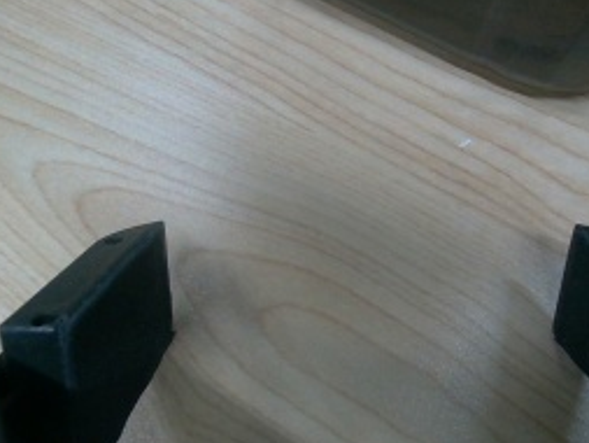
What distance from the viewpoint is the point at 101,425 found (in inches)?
2.65

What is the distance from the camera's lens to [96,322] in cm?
6.6

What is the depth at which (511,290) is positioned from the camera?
10.4 centimetres

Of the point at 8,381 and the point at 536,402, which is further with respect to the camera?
the point at 536,402

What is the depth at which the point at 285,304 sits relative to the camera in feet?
0.342

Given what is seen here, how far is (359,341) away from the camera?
3.93 inches

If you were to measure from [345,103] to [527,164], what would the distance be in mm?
47

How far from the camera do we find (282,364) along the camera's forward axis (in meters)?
0.098

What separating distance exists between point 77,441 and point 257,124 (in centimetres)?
8.4

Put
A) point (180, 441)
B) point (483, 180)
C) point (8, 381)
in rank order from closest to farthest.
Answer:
point (8, 381), point (180, 441), point (483, 180)

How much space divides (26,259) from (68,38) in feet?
0.225

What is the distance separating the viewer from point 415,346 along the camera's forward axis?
0.099 m

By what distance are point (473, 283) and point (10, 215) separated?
0.104 m

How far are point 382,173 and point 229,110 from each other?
42 mm

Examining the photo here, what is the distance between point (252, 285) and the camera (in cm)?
10.6

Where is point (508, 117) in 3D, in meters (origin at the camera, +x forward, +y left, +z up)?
(0.125, -0.054, 0.026)

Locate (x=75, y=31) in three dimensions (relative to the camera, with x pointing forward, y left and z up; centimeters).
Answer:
(14.6, 6.2, 5.4)

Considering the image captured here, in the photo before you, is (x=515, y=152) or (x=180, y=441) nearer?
(x=180, y=441)

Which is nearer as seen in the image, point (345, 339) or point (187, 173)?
point (345, 339)

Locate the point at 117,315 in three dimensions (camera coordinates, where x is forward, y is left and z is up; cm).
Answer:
(7.1, 2.5, -1.3)

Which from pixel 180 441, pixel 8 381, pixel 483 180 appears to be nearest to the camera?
pixel 8 381

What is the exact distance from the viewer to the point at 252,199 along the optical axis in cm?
11.7
